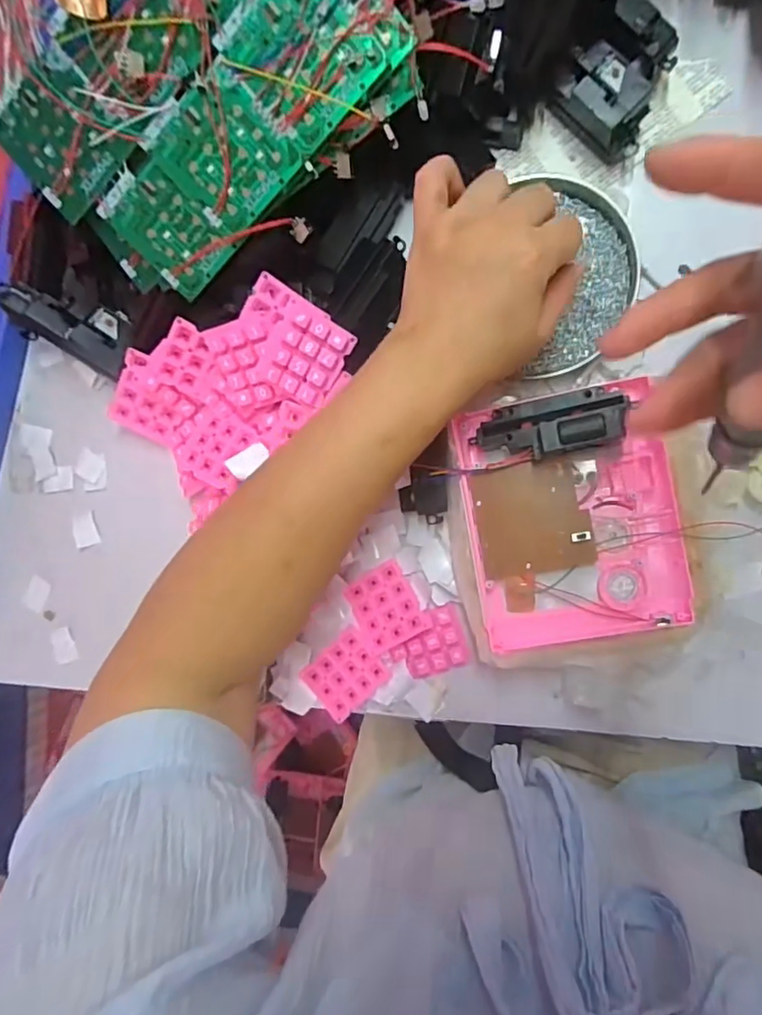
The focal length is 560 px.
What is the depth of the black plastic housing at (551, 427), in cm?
35.5
